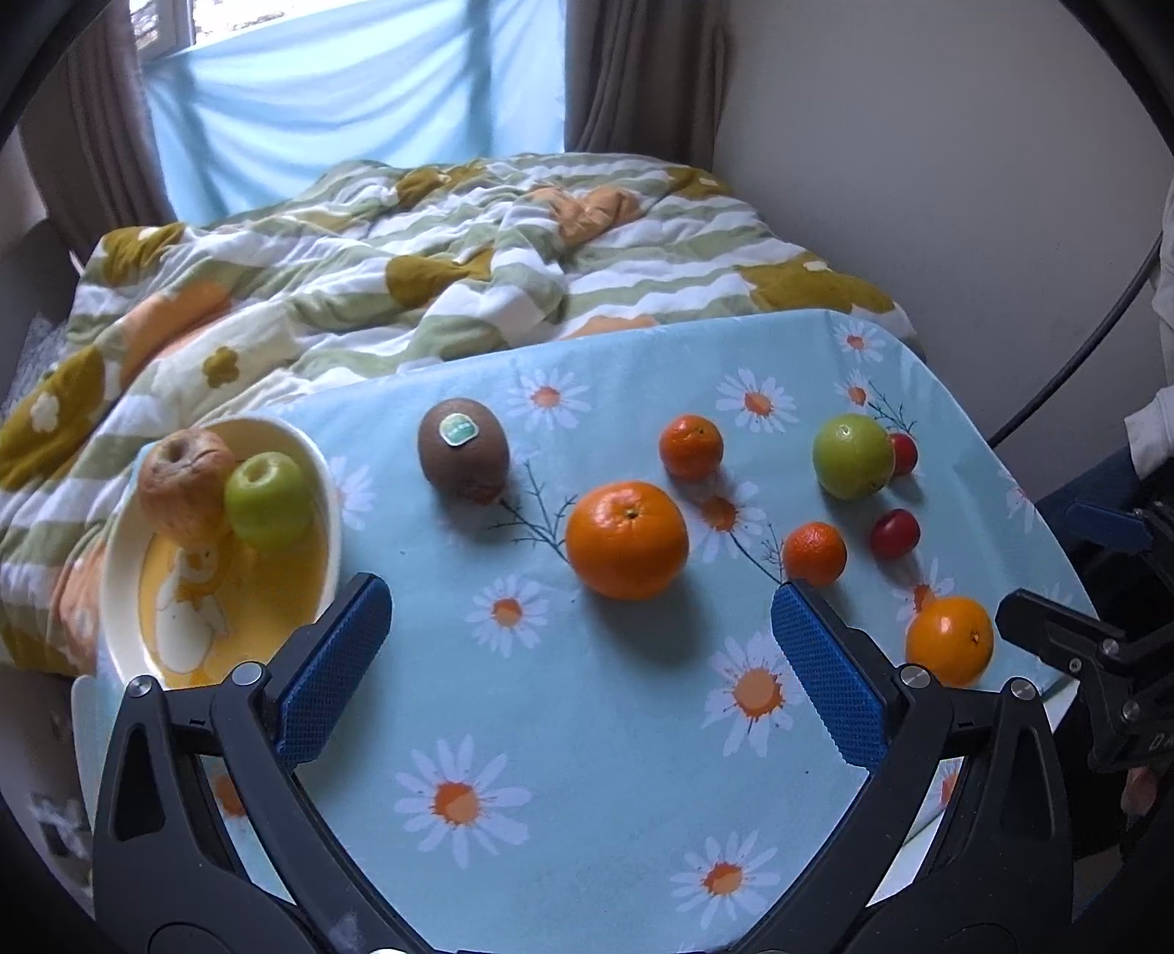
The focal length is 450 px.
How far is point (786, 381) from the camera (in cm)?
31.4
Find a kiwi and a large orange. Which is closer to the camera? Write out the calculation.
Kiwi: pixel (462, 445), depth ≈ 22.4 cm
Large orange: pixel (625, 531), depth ≈ 19.1 cm
Comparison: 19.1 < 22.4
Closer to the camera: large orange
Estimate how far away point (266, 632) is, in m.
0.180
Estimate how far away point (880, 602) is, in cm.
21.4
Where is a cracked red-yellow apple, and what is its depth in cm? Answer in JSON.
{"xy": [197, 494], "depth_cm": 17.1}
